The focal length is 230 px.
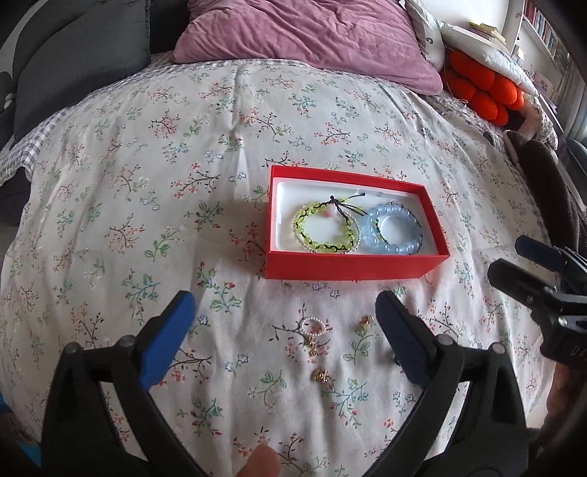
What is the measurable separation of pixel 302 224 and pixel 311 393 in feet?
0.498

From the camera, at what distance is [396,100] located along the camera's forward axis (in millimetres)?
386

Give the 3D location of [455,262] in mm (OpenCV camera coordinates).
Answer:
(226, 42, 232)

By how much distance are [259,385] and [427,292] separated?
0.652 feet

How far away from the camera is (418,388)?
0.156 metres

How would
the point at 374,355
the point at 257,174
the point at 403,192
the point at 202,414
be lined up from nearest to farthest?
the point at 202,414
the point at 374,355
the point at 403,192
the point at 257,174

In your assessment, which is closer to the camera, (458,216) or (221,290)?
(221,290)

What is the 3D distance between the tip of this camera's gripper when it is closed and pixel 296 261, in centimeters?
4.6

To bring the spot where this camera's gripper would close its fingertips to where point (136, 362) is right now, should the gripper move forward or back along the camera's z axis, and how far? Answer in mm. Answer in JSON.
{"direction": "back", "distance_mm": 74}

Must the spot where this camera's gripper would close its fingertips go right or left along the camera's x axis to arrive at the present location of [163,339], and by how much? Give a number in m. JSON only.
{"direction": "left", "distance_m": 0.048}

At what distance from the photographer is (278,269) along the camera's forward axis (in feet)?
0.618

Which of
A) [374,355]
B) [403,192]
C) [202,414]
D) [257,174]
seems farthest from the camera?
[257,174]

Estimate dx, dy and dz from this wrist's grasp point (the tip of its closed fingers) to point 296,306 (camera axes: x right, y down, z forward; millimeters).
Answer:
(12, 33, 65)

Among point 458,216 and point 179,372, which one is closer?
point 179,372

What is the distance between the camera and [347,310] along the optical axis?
198 millimetres

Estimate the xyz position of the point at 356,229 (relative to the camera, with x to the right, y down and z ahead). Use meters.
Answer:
(0.068, -0.002, 0.205)

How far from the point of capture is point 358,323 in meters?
0.192

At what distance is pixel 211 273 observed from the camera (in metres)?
0.198

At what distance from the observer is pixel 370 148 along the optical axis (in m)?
0.322

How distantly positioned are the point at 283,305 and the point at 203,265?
0.273ft

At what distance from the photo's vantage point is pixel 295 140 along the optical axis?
1.009 feet

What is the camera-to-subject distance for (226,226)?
9.05 inches

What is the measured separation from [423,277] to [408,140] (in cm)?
26.3

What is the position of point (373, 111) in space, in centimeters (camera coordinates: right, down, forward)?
(16.6, -22.1, 35.3)

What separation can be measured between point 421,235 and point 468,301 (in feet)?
0.398

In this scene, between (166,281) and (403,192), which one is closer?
(166,281)

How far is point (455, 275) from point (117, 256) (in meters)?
0.398
